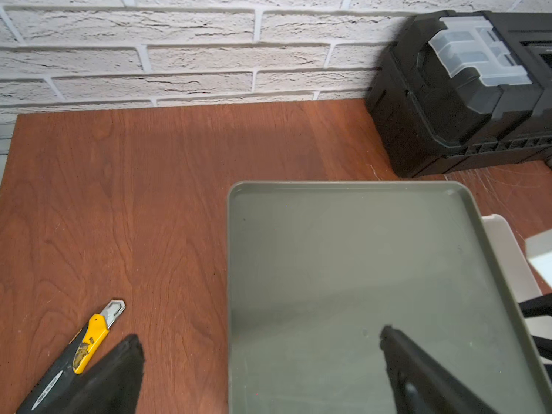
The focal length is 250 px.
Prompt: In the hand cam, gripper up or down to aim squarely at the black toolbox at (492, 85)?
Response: Up, as the camera sees it.

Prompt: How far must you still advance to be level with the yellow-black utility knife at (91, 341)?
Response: Roughly 134 mm.

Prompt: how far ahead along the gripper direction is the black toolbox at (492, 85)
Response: 295 mm in the pointing direction.

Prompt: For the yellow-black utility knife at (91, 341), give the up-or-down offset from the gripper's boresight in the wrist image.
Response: Looks like 192 mm down.

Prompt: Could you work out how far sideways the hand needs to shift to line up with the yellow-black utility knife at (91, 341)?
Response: Approximately 211 mm to the left.

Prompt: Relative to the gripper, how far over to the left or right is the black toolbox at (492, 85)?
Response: Estimate: 301 mm to the right.

